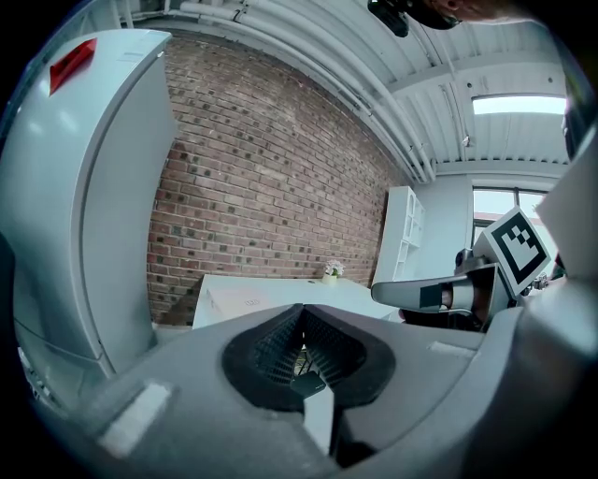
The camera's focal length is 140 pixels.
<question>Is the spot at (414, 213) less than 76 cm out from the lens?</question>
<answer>nope</answer>
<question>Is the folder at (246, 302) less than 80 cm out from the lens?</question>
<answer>yep</answer>
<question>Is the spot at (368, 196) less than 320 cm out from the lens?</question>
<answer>yep</answer>
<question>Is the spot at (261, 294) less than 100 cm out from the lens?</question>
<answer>yep</answer>
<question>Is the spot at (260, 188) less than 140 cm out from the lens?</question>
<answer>yep</answer>
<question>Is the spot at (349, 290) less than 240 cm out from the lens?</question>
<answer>yep</answer>
